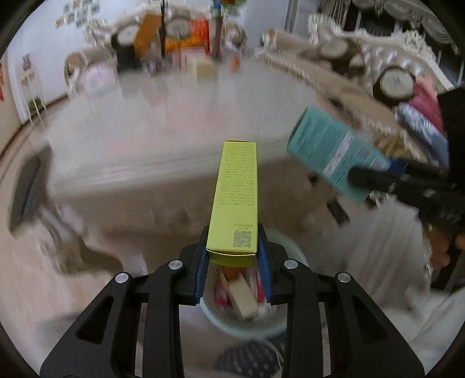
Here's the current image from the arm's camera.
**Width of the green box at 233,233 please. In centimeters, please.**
2.7 centimeters

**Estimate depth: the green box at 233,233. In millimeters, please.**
96 millimeters

